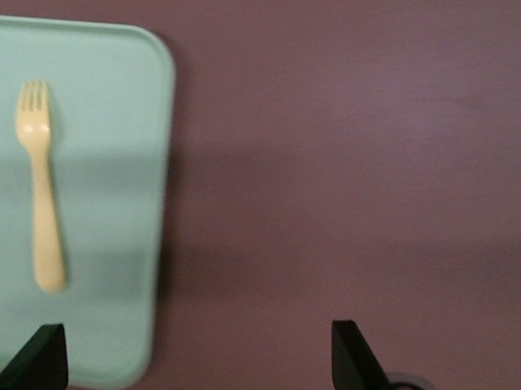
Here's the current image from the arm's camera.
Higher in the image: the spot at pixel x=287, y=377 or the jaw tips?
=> The jaw tips.
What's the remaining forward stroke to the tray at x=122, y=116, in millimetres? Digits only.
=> 160
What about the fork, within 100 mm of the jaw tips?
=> Nope.
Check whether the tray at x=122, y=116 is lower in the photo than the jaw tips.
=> Nope.
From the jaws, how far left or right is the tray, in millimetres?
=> 62 to the left
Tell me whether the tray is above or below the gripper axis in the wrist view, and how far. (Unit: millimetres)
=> 75 up
